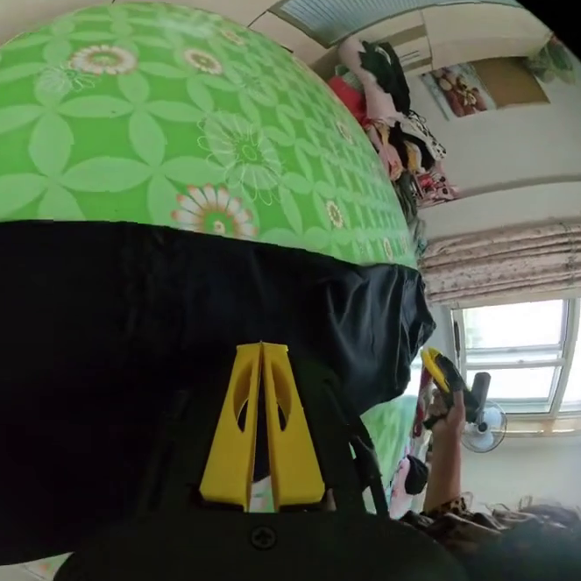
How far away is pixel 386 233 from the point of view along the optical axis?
665 mm

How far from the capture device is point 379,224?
63.1 cm

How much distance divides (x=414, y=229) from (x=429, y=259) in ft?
1.012

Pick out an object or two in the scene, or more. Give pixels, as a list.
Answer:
- black pants [92, 357]
- window [520, 357]

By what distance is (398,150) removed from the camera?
1.614 meters

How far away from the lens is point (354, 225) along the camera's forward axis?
1.576 ft

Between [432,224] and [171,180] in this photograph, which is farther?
[432,224]

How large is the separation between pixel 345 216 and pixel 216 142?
0.279 m

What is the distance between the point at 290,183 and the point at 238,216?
0.128 metres

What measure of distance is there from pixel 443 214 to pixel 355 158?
6.045 ft

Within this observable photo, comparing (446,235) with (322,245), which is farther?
(446,235)

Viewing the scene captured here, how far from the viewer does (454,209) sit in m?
1.928

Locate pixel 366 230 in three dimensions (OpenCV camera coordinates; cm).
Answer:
(16.6, -13.5, 53.4)

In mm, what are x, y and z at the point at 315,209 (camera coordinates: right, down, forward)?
(39, -121, 367)

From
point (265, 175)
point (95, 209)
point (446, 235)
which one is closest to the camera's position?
point (95, 209)

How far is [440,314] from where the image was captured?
232.4cm

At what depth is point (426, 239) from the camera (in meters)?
2.109

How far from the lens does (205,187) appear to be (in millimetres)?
213
